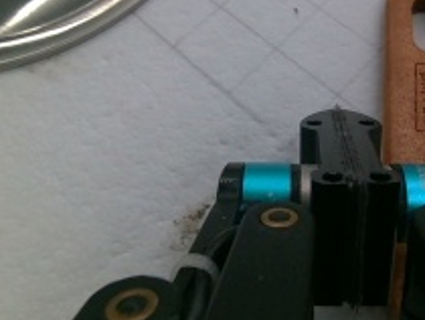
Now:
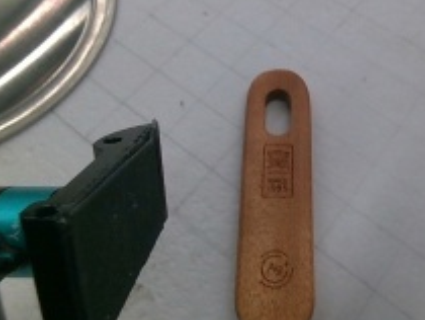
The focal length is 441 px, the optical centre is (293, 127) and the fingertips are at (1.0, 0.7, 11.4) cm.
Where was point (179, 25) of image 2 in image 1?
out of view
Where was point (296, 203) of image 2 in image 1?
out of view
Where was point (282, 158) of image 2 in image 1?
out of view
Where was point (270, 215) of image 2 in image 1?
out of view
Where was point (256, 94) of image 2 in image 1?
out of view
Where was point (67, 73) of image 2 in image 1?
out of view
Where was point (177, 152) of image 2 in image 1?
[291, 70]
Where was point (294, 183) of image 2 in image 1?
out of view
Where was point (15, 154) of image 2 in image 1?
[88, 62]
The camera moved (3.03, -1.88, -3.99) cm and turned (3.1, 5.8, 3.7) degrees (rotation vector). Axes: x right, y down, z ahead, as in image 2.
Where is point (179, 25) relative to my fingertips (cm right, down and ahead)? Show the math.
In image 1: out of view, so can't triangulate
Estimated depth ≈ 19.8 cm
Right of the camera = (x - centre x) · depth / focal length = (179 - 293) · 19.8 / 441 = -5.1 cm
Down from the camera = (y - centre y) · depth / focal length = (25 - 127) · 19.8 / 441 = -4.6 cm
Offset = (right, down, depth) - fingertips = (-5.1, -4.6, 19.8) - (1.0, 0.7, 11.4) = (-6.1, -5.3, 8.4) cm
Would closing now pinch that exact spot? no
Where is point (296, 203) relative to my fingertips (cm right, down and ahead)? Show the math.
In image 1: out of view, so can't triangulate
Estimated depth ≈ 15.2 cm
Right of the camera = (x - centre x) · depth / focal length = (296 - 293) · 15.2 / 441 = 0.1 cm
Down from the camera = (y - centre y) · depth / focal length = (203 - 127) · 15.2 / 441 = 2.6 cm
Offset = (right, down, depth) - fingertips = (0.1, 2.6, 15.2) - (1.0, 0.7, 11.4) = (-0.9, 1.9, 3.8) cm
Would closing now pinch that exact spot? no
